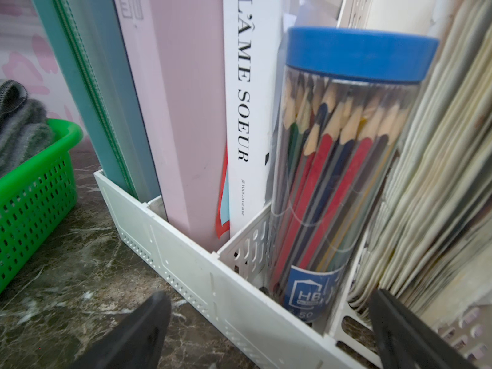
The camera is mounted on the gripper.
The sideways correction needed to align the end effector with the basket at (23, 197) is 9.4 in to the left.
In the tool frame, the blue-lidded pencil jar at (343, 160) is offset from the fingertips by 1.4 in to the right, 2.1 in up and 1.3 in forward.
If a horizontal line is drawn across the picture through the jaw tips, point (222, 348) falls below it.
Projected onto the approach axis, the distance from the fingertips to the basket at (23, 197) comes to 4.3 in.
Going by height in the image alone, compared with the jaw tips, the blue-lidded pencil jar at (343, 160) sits higher.
